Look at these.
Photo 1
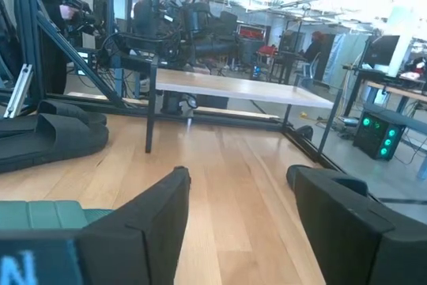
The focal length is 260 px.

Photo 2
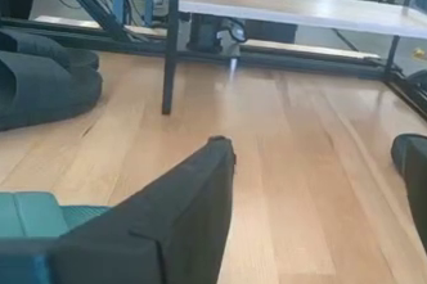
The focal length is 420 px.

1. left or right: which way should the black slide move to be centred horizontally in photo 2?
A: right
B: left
A
